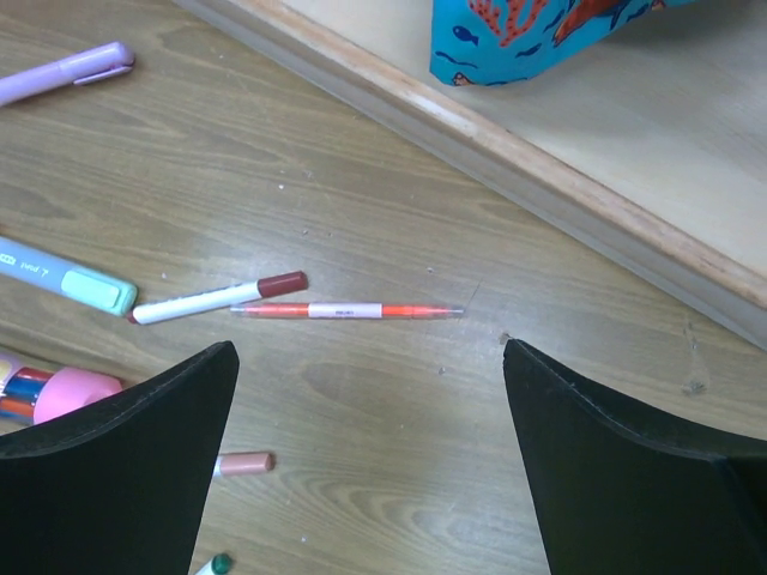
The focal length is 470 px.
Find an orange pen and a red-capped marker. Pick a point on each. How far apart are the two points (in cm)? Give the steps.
Orange pen: at (267, 310), depth ≈ 31.6 cm
Red-capped marker: at (276, 286), depth ≈ 31.6 cm
Gap in the image plane ≈ 1.7 cm
Depth gap = 31.6 - 31.6 = 0.0 cm
Distance = √(gap in the image plane² + depth gap²) = √(1.7² + 0.0²) = 1.7 cm
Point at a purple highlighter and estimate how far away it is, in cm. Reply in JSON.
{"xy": [108, 60], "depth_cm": 33.4}
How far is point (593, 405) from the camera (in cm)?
9.0
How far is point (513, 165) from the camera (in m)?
0.278
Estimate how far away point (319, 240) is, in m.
0.328
